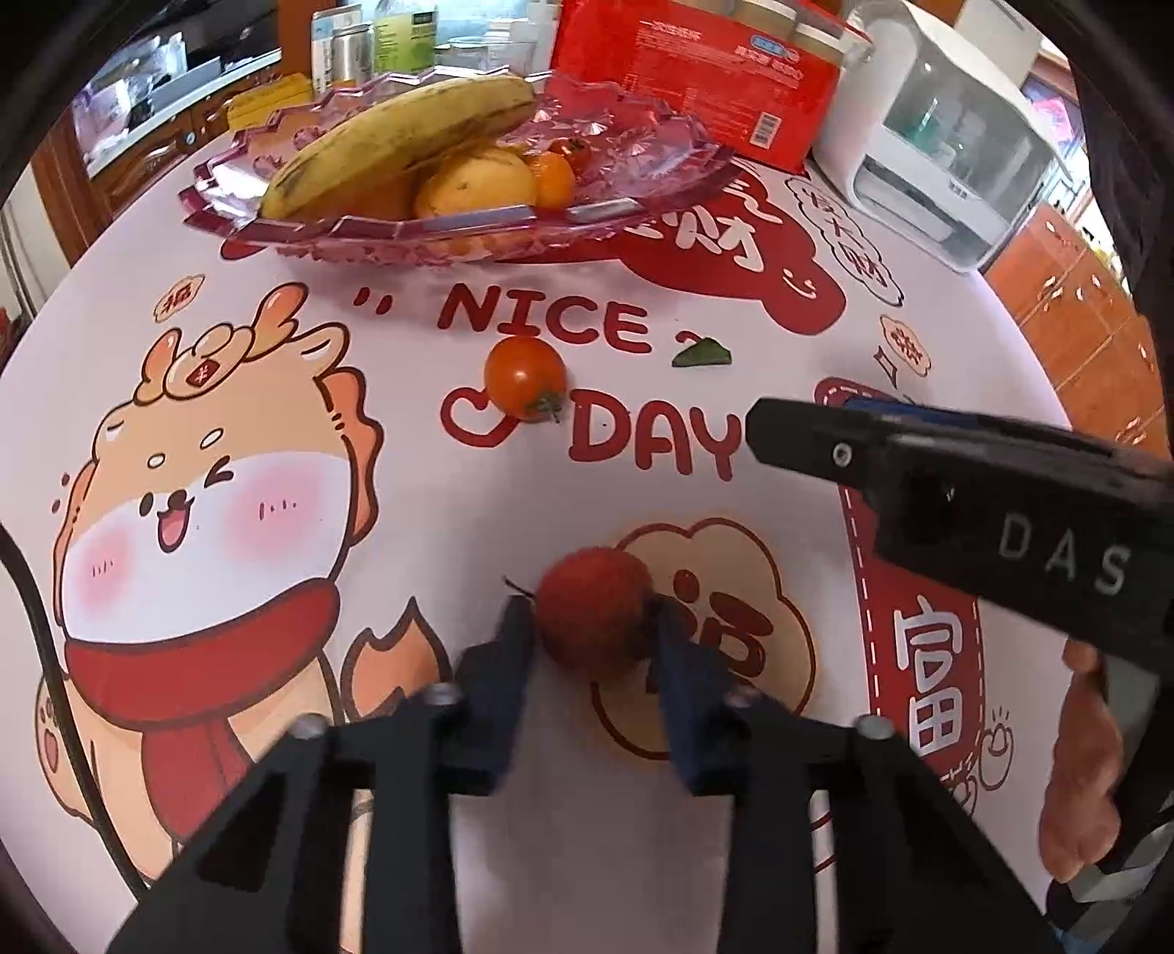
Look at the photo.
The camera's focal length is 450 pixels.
### The yellow round fruit at column 475, row 186 or the small green leaf: which one is nearer the camera? Use a full sentence.
From the camera's viewpoint, the closer of the yellow round fruit at column 475, row 186 and the small green leaf is the yellow round fruit.

### Quick one: is the cherry tomato under 10 mm wide? Answer yes or no.
no

### I'm curious how wide the bumpy red fruit at column 593, row 615 is. Use a full sentence.
From the image, the width of the bumpy red fruit at column 593, row 615 is estimated at 28 mm.

### The printed tablecloth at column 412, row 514 and the small orange: which of them is farther from the lens? Use a full sentence.
Given the printed tablecloth and the small orange, the farther one from the lens is the small orange.

### closest to cam between the cherry tomato and the bumpy red fruit at column 593, row 615? Use a full sentence.
Of the cherry tomato and the bumpy red fruit at column 593, row 615, the lower depth value goes to the bumpy red fruit.

